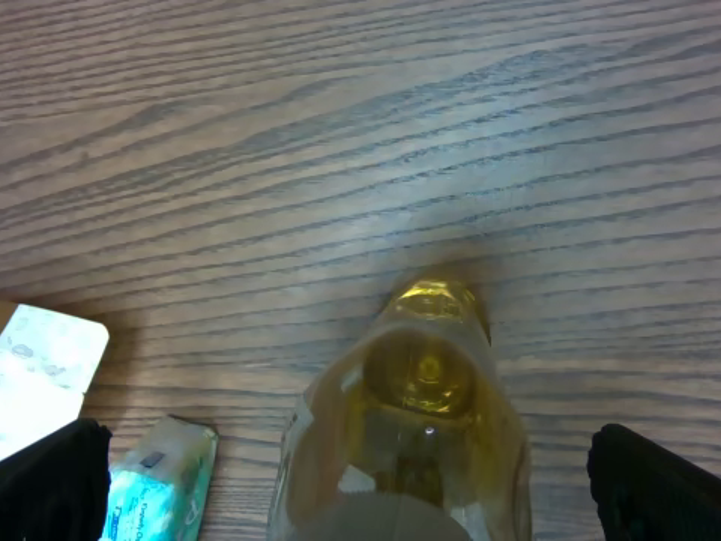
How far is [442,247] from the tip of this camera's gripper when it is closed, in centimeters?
11.6

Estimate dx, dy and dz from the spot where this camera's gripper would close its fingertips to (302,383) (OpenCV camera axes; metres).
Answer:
(-0.025, 0.015, 0.117)

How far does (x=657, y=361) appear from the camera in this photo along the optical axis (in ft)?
0.61

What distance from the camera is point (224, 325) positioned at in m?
0.22

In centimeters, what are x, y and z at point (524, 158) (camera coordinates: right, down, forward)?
(6.4, -4.4, 18.9)

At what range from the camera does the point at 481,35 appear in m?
0.19

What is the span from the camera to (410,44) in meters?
0.19

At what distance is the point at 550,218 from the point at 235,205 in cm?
13.1

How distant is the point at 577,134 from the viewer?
0.607 feet

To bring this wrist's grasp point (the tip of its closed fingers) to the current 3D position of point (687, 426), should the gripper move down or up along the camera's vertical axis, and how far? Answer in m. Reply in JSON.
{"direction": "down", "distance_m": 0.025}

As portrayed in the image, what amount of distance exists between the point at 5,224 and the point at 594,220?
0.27 m

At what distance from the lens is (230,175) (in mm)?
212

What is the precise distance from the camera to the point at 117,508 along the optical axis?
17.2 cm

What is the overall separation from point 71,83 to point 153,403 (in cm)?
15.3

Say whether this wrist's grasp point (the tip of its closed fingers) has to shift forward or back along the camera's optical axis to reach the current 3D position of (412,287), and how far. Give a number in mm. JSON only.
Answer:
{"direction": "forward", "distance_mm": 103}

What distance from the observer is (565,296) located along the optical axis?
0.19 meters

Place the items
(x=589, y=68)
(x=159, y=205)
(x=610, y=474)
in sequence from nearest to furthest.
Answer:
1. (x=610, y=474)
2. (x=589, y=68)
3. (x=159, y=205)

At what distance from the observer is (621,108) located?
0.18m

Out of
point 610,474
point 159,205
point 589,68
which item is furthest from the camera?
point 159,205

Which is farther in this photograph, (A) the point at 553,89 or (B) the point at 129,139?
(B) the point at 129,139

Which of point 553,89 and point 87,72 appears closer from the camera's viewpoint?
point 553,89

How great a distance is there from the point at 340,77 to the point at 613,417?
0.17 m

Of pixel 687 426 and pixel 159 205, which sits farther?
pixel 159 205

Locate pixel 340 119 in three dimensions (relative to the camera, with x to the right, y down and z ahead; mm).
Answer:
(-8, -63, 201)

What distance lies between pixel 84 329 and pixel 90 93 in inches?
4.24

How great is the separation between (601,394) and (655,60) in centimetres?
12.8

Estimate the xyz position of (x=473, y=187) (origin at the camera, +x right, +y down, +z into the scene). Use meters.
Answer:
(0.045, -0.033, 0.193)
